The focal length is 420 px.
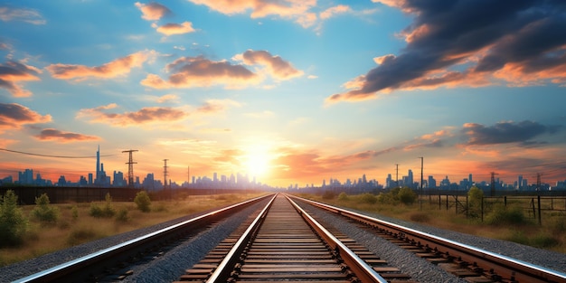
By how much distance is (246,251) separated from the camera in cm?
959

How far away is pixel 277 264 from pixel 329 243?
9.61ft

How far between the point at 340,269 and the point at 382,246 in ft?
11.5

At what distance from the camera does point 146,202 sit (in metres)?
39.8

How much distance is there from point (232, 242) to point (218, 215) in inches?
433

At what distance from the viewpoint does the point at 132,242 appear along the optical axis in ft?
30.9

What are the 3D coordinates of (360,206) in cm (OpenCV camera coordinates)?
(813, 684, 4406)

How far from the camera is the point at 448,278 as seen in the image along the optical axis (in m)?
7.04

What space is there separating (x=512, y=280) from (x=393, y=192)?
56.3 m

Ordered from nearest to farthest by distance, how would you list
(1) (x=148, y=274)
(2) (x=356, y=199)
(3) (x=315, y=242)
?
1. (1) (x=148, y=274)
2. (3) (x=315, y=242)
3. (2) (x=356, y=199)

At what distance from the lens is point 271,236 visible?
13203 millimetres

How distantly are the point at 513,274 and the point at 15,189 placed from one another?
5967 cm

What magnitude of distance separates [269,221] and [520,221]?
1522 cm

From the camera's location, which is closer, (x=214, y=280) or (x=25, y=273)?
(x=214, y=280)

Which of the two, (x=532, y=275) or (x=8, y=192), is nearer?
(x=532, y=275)

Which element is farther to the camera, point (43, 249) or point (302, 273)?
point (43, 249)

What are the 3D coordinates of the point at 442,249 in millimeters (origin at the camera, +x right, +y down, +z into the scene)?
(3621, 2462, 9508)

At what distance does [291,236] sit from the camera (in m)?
13.3

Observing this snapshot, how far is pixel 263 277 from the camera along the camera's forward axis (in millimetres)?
6926

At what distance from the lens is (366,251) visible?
32.3 feet

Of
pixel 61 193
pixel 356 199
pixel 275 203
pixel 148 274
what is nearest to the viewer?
pixel 148 274

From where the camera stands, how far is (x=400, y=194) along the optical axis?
2042 inches

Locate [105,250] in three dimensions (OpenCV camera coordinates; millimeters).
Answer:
(-3435, 2115, 8102)
